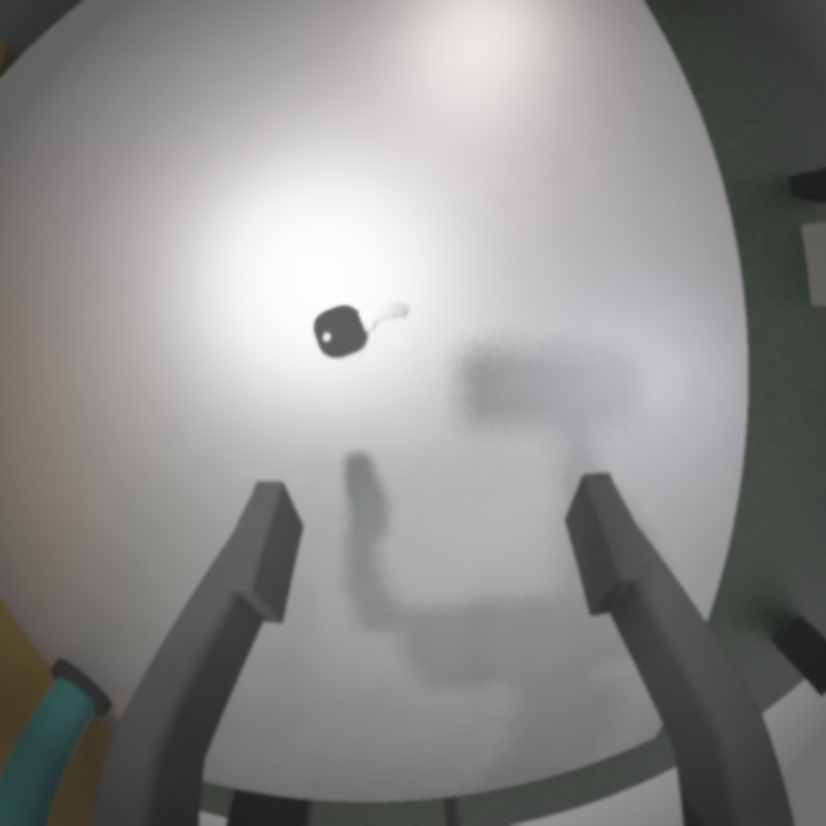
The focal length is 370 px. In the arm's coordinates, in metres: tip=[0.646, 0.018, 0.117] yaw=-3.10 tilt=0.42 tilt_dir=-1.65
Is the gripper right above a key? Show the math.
Key: pixel (350, 326)
Going straight down, the gripper lands at: (424, 438)
Offset right in the picture ≈ -0.029 m
Offset up in the picture ≈ 0.051 m
Picture right, in the arm's axes = (cos(yaw), sin(yaw)) = (cos(-3.10), sin(-3.10)) = (-0.999, -0.042)
Picture up, in the arm's axes = (-sin(yaw), cos(yaw)) = (0.042, -0.999)
Move = offset right × picture right + offset up × picture up = -0.029 × (-0.999, -0.042) + 0.051 × (0.042, -0.999) = (0.031, -0.050) m
Goal = tip + move = (0.646, 0.018) + (0.031, -0.050) = (0.677, -0.032) m
Length of the move = √(0.031² + (-0.050)²) = 0.059 m
Lined up (within 0.02 m)? 0.059 ≥ 0.02, so no
